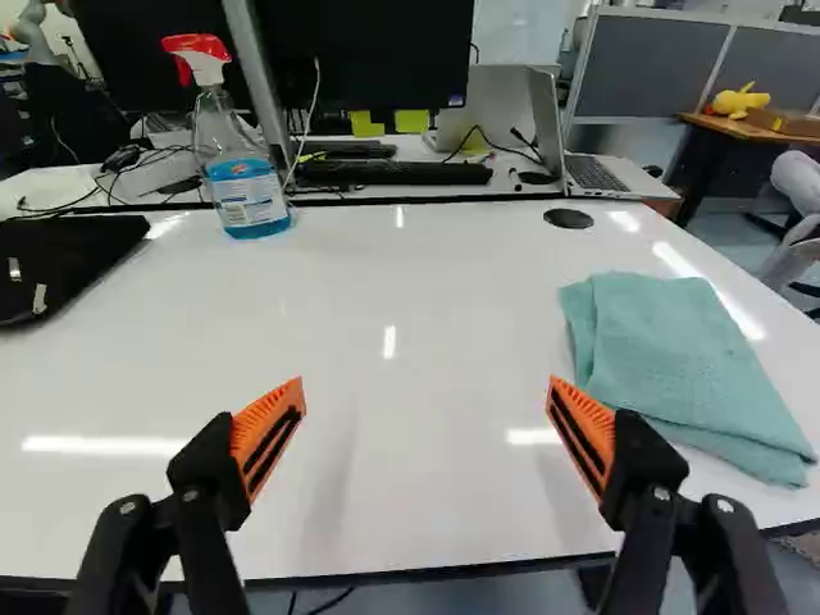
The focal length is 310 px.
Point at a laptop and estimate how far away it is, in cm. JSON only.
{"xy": [593, 176], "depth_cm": 71.1}
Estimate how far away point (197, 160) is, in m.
0.44
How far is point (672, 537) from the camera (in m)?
0.09
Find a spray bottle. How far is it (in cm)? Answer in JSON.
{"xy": [237, 167], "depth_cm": 45.5}
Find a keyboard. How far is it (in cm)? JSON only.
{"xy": [314, 172], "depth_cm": 68.3}
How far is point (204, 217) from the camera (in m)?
0.56
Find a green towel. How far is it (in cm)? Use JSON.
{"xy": [661, 352], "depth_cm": 29.6}
